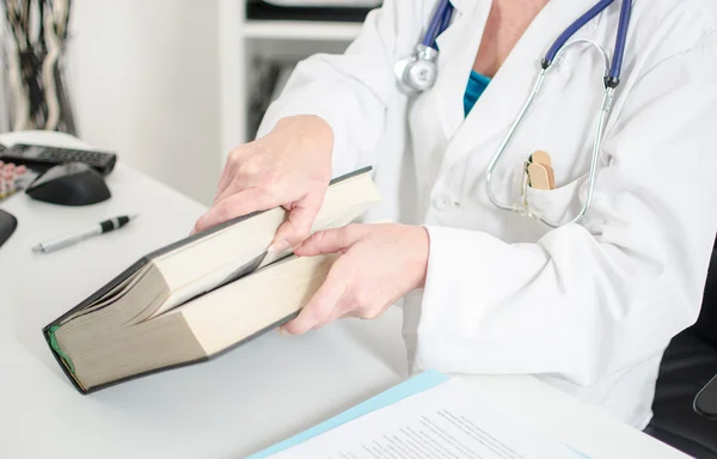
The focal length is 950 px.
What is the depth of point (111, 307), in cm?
66.7
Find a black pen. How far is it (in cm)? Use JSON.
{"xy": [84, 234], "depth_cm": 91.5}
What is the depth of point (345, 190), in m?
0.770
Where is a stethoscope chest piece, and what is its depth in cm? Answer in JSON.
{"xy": [417, 71], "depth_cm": 99.6}
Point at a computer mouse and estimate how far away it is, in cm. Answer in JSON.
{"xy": [69, 185], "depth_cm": 98.7}
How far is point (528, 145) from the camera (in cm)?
90.7
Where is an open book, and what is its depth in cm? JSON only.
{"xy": [198, 295], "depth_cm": 66.3}
